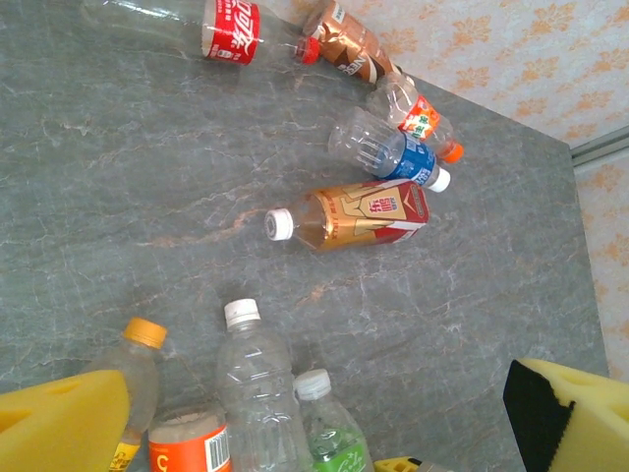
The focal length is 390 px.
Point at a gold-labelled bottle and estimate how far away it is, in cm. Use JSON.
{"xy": [383, 211], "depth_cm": 40.5}
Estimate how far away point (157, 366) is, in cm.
33.3
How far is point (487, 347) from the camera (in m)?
0.52
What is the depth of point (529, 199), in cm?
65.1
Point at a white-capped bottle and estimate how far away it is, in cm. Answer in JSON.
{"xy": [364, 140], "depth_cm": 42.8}
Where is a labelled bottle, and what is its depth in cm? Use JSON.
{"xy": [254, 378], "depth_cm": 31.6}
